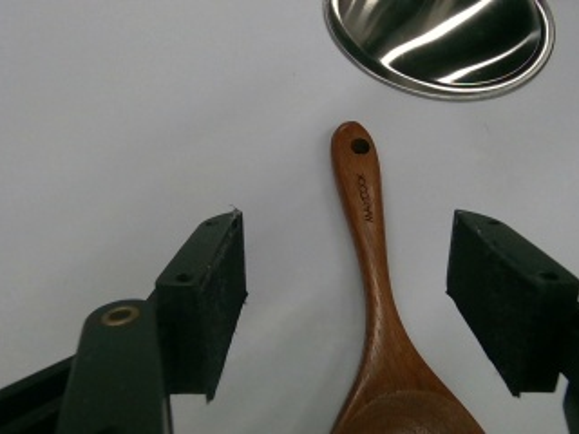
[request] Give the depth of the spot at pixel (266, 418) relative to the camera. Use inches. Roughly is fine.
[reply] 6 in
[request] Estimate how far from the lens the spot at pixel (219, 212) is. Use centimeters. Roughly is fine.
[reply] 20 cm
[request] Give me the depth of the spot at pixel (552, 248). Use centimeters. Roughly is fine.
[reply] 19 cm
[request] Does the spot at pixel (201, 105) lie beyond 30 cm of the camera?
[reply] No
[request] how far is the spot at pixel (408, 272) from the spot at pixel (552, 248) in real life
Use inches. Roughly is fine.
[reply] 3 in
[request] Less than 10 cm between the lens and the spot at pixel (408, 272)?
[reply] No
